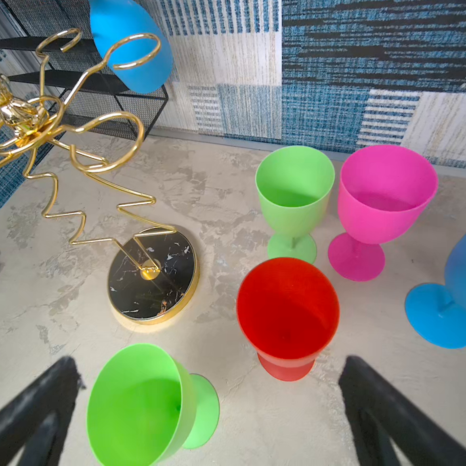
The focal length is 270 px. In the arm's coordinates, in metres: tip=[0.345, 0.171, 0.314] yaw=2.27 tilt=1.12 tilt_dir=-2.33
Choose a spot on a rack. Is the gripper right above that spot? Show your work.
Rack: at (27, 141)
Where the gripper would land: (262, 418)
Gap right in the picture ≈ -0.154 m
Gap up in the picture ≈ 0.168 m
Picture right, in the arm's axes = (cos(yaw), sin(yaw)) = (cos(2.27), sin(2.27)) = (-0.644, 0.765)
Picture up, in the arm's axes = (-sin(yaw), cos(yaw)) = (-0.765, -0.644)
Move = gap right * picture right + gap up * picture up = -0.154 * (-0.644, 0.765) + 0.168 * (-0.765, -0.644) = (-0.029, -0.226) m
Goal = tip + move = (0.345, 0.171) + (-0.029, -0.226) = (0.316, -0.055) m
Distance to move = sqrt((-0.029)^2 + (-0.226)^2) = 0.228 m
Lined up (within 0.02 m)? 0.228 >= 0.02, so no
